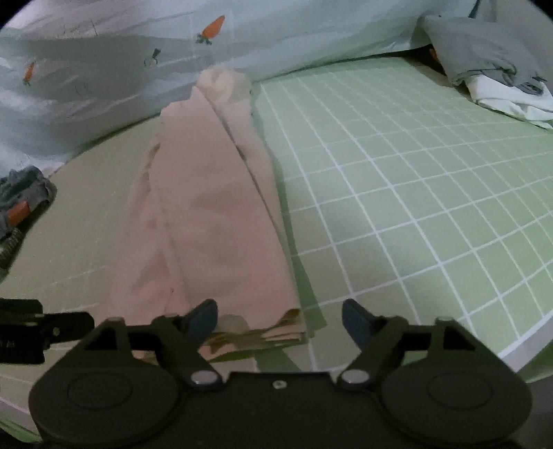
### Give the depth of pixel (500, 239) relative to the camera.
approximately 17.5 cm

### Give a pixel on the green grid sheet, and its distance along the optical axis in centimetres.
(397, 194), 22.7 cm

